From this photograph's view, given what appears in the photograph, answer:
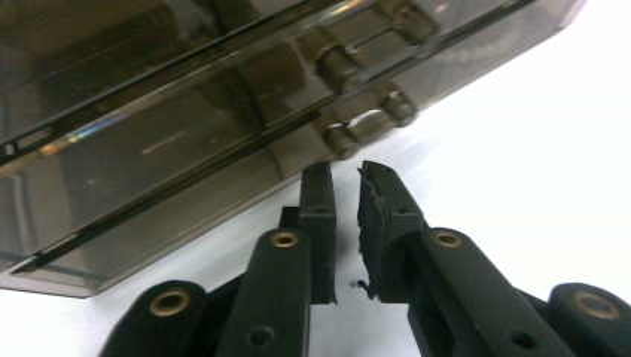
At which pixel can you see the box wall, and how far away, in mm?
(186, 110), 74 mm

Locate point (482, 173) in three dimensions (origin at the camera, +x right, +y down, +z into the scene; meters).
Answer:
(0.065, -0.002, 0.124)

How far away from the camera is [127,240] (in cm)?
10.0

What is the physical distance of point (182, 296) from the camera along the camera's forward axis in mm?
61

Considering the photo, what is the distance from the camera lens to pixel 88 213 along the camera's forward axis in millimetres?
82

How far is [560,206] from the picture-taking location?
117mm

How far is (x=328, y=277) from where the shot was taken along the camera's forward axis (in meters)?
0.078

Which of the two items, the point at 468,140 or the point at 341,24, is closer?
the point at 341,24

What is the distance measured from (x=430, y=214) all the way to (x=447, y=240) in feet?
0.163

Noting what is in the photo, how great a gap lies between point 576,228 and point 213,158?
0.125 metres

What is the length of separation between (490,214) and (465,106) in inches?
1.92

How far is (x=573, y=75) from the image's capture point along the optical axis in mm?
140

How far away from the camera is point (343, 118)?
0.362 feet

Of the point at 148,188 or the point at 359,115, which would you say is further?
the point at 359,115

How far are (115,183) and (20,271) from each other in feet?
0.122

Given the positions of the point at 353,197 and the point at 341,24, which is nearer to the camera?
the point at 341,24

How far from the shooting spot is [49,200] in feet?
0.239

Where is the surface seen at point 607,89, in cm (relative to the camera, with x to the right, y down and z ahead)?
(12.4, -3.8, 13.6)
